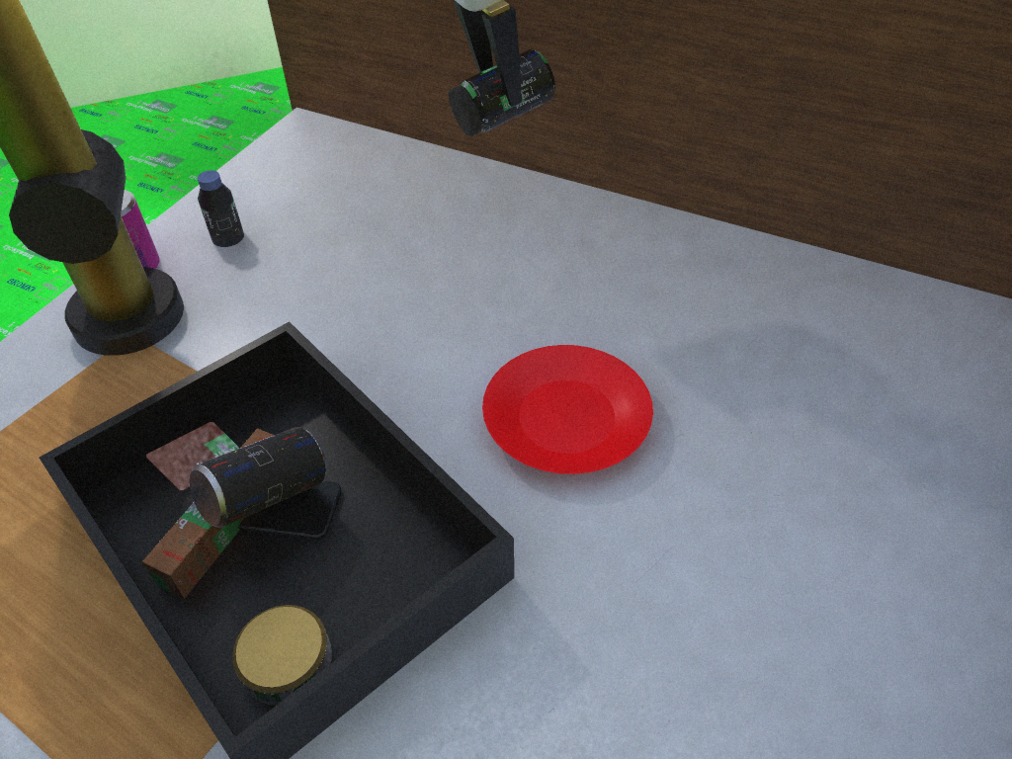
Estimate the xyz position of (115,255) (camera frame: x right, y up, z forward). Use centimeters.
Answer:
(-46.7, 14.8, 101.5)

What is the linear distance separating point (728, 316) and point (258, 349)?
59.2 cm

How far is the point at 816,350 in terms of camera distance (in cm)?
106.3

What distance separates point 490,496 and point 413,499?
0.083 m

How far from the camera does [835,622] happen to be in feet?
2.681

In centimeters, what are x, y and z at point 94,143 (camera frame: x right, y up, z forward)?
(-47.6, 27.2, 98.2)

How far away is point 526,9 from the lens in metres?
1.158

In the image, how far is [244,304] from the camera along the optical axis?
1.142 meters

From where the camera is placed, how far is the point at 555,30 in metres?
1.159

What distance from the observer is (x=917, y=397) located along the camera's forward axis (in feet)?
3.303

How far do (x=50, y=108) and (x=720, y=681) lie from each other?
0.877m

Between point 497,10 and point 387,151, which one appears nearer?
point 497,10

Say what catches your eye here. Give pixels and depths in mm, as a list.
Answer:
- can (257, 476): 830 mm
- bottle (218, 210): 1180 mm

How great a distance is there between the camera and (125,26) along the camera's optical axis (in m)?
2.687

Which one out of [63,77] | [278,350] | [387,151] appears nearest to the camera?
[278,350]

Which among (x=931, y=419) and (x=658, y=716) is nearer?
(x=658, y=716)

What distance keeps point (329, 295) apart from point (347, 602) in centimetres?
46.6

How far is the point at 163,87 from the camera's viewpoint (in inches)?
112.61
